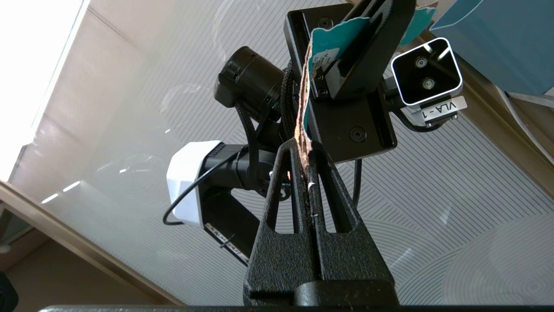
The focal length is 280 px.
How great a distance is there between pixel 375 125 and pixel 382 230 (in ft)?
2.163

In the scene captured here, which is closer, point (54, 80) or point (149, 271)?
point (54, 80)

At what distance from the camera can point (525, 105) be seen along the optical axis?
54.8 centimetres

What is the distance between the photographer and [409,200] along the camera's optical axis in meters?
0.748

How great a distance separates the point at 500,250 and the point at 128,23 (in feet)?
3.804

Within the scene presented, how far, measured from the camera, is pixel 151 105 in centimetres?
78.9

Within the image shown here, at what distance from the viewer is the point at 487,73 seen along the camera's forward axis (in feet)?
1.449

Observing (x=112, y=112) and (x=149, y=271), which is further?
(x=149, y=271)

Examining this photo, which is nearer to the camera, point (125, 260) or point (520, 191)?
point (520, 191)

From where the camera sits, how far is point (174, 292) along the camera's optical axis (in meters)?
1.114

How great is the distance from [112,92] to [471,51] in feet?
2.752

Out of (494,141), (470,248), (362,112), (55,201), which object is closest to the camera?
(362,112)

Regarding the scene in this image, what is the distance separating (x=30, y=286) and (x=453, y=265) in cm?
184.0

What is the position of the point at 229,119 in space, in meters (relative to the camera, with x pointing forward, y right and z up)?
(0.771, -0.134, 0.095)

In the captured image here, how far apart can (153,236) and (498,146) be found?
1067 millimetres

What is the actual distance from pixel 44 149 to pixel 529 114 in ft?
4.342

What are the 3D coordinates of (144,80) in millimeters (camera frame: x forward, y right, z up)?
(760, -362, 199)

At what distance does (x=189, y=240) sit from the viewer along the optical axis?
98.3cm

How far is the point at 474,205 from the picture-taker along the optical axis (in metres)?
0.731

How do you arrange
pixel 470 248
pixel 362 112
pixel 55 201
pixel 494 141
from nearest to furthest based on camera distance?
pixel 362 112, pixel 494 141, pixel 470 248, pixel 55 201

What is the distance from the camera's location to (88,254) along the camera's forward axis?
1.063m

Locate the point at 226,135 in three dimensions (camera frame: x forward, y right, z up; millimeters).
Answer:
(790, -144, 54)

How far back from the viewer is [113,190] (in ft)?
3.086
